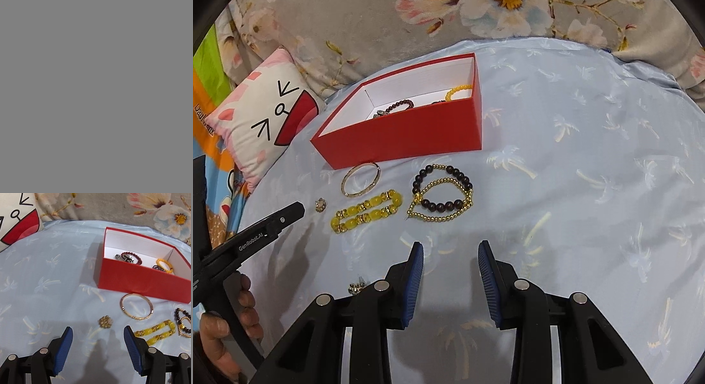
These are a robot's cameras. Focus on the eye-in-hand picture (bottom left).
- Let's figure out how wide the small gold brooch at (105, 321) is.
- 2.0 centimetres
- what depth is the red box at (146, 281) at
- 18.4 centimetres
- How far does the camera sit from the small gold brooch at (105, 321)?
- 16.4 centimetres
